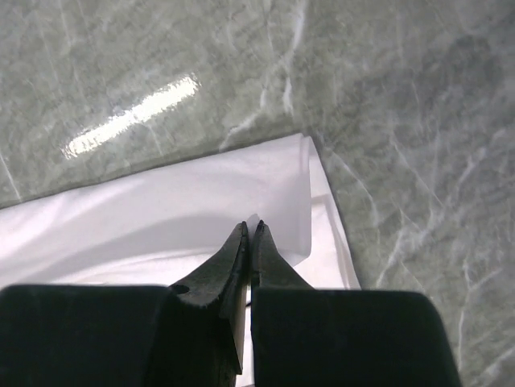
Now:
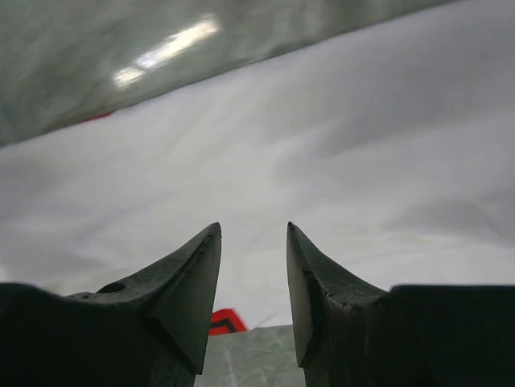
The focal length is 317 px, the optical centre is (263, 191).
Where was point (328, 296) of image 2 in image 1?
on the gripper
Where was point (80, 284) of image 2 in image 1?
hidden
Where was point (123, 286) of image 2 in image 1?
on the gripper
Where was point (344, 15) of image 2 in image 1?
[319, 96]
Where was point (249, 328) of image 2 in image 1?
hidden
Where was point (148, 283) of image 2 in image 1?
on the gripper
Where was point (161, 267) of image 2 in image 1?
on the gripper
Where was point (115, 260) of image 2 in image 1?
hidden
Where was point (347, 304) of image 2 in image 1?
on the gripper
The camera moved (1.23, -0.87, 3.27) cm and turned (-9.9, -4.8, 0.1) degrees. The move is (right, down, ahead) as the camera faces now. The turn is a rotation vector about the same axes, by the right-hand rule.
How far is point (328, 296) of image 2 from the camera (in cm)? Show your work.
Same point in image 1: it moves with the camera, so can't triangulate
Depth by eye: about 6.6 cm
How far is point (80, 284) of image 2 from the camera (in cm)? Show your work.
Same point in image 1: hidden, so can't triangulate
Depth by eye: about 29.6 cm
